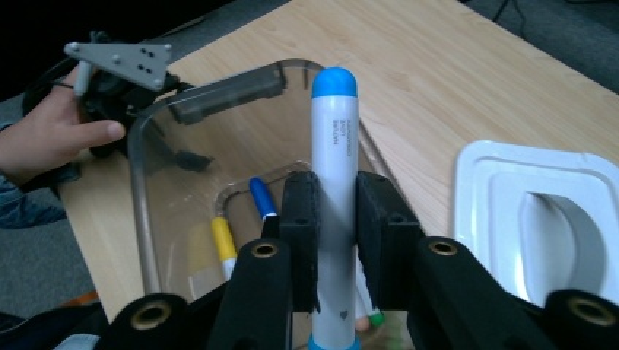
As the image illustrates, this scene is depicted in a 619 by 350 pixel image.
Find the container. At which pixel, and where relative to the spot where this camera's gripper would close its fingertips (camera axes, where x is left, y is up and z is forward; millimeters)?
(146, 175), offset (124, 6, 112)

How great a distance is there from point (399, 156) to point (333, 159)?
279 mm

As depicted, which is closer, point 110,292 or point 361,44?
point 110,292

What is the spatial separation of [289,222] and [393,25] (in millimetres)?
468

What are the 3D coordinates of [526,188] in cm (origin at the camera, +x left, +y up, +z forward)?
(-22.4, -1.4, 32.5)

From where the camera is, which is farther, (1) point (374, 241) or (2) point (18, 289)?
(2) point (18, 289)

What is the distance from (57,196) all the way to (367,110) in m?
0.38

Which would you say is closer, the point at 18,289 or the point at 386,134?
the point at 386,134

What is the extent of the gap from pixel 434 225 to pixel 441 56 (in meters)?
0.24

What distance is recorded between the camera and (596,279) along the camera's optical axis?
0.815ft

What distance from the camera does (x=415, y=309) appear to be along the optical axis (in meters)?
0.07

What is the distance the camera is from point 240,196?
34.7 cm

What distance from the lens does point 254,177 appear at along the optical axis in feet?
1.17

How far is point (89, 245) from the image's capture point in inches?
13.06

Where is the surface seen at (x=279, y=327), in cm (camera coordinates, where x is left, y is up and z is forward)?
(0.5, -2.4, 5.0)

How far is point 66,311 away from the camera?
0.43 meters

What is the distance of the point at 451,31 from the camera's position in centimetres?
44.8

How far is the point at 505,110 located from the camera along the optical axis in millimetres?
380
